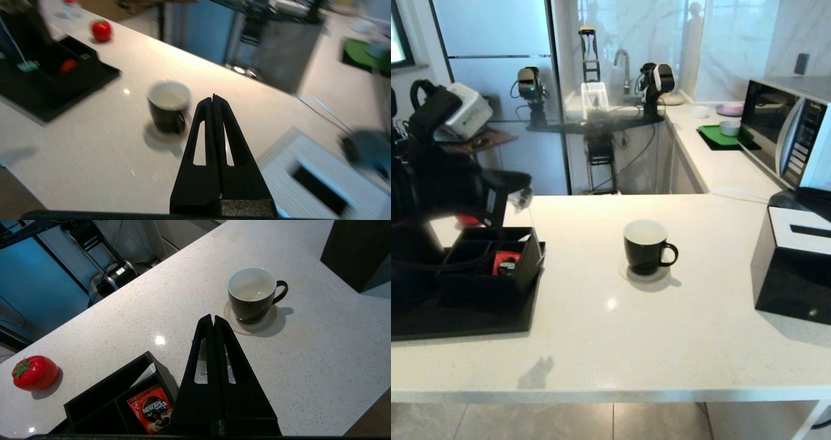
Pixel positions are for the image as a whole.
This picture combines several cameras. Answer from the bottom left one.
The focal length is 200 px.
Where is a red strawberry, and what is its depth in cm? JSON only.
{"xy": [35, 372], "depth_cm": 40.9}
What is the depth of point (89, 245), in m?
1.186
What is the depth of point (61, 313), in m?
1.475
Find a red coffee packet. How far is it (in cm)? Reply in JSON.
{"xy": [151, 408], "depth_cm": 32.9}
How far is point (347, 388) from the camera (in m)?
0.338
